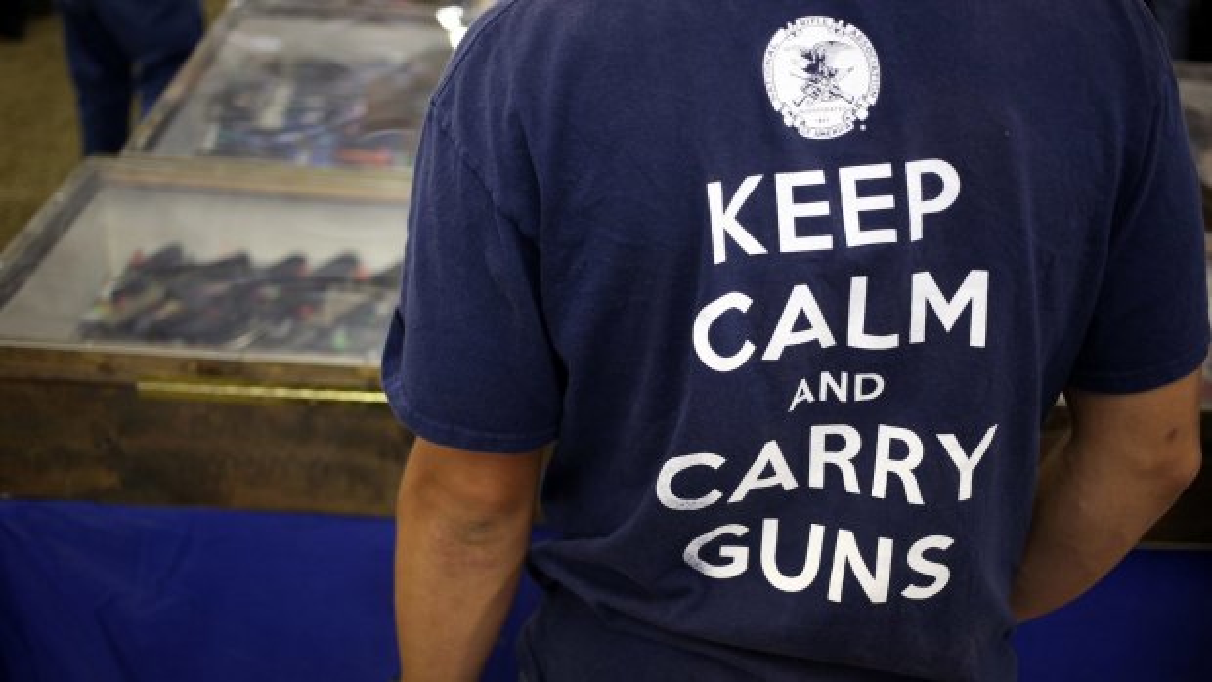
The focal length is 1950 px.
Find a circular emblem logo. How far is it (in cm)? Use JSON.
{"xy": [822, 77], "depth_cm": 112.9}
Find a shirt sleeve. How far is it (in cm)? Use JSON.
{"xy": [470, 313], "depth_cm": 121.2}
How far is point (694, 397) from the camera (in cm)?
119.5
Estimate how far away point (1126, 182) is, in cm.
121.3
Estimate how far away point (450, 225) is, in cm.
119.2
